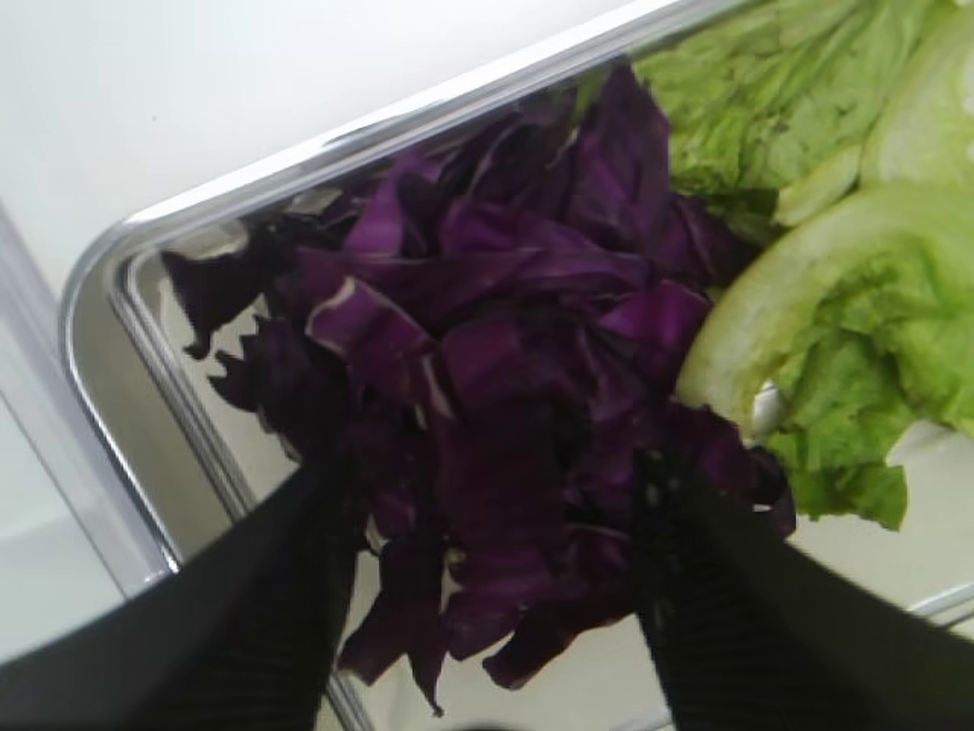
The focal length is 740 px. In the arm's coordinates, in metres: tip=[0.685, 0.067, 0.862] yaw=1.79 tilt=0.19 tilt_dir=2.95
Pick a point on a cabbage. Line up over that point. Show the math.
Cabbage: pixel (502, 337)
Spot straight below the gripper: (482, 448)
Offset right in the image ≈ 0.003 m
Offset up in the image ≈ 0.023 m
Image right, in the arm's axes = (cos(yaw), sin(yaw)) = (cos(1.79), sin(1.79)) = (-0.217, 0.976)
Image up, in the arm's axes = (-sin(yaw), cos(yaw)) = (-0.976, -0.217)
Move = offset right * image right + offset up * image up = 0.003 * (-0.217, 0.976) + 0.023 * (-0.976, -0.217) = (-0.023, -0.002) m
Goal = tip + move = (0.685, 0.067) + (-0.023, -0.002) = (0.662, 0.065) m
Length of the move = sqrt((-0.023)^2 + (-0.002)^2) = 0.023 m
Lined up to begin with (within 0.02 m)? 0.023 >= 0.02, so no
